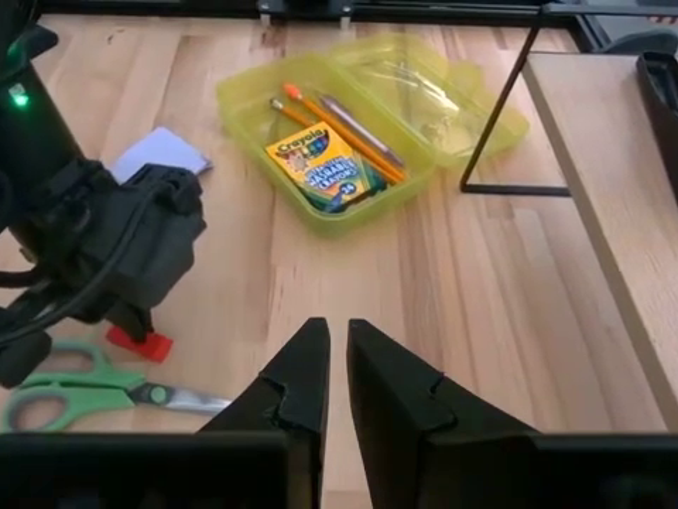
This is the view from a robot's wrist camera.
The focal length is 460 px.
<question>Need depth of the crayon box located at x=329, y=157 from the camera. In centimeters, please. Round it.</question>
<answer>Its depth is about 43 centimeters.</answer>
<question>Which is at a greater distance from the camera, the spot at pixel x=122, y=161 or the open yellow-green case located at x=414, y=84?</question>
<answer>The more distant is the open yellow-green case located at x=414, y=84.</answer>
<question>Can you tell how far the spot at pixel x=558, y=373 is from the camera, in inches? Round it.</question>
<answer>About 15 inches from the camera.</answer>
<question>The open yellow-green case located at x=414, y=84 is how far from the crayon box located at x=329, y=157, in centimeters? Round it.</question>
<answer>Around 20 centimeters, point to point.</answer>
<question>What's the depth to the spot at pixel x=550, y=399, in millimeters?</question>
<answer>About 361 millimeters.</answer>
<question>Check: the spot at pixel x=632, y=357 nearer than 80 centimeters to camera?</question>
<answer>Yes.</answer>
